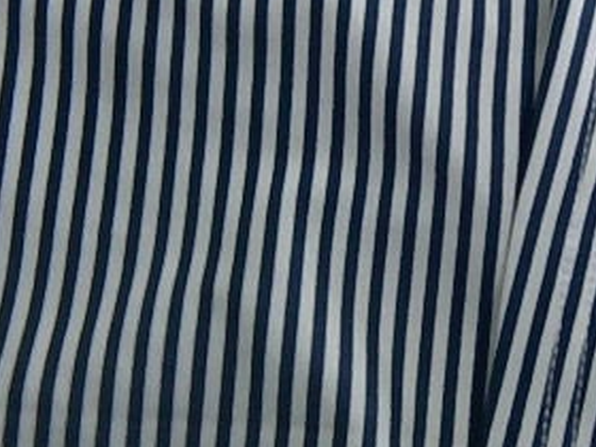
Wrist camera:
### What's the z-distance of the spot at (245, 286) from the camera? I need it in cm. Reply in plain English.
Maybe 21.5 centimeters.

### Estimate the real-world distance between the spot at (382, 88) and the spot at (365, 256). I need it in cm. Reply in plain English.
Roughly 3.8 centimeters.

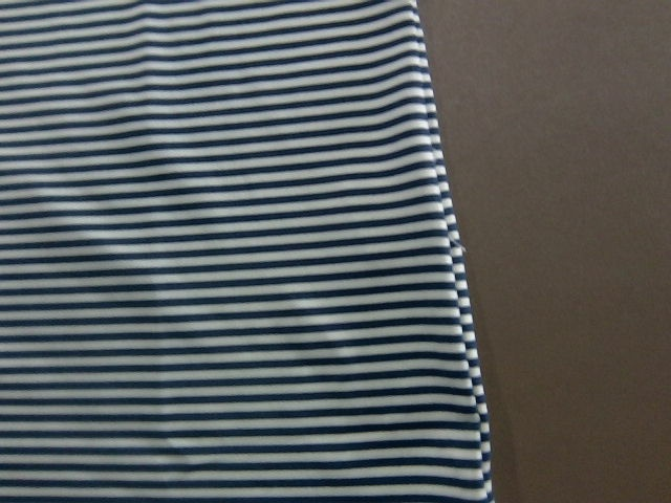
### What's the z-distance of the spot at (541, 237) from the camera? I need it in cm. Reply in plain English.
Maybe 18.2 centimeters.

### Estimate the real-world distance between the spot at (297, 250) and the spot at (655, 27). I need it in cm. Reply in plain English.
Roughly 16.4 centimeters.

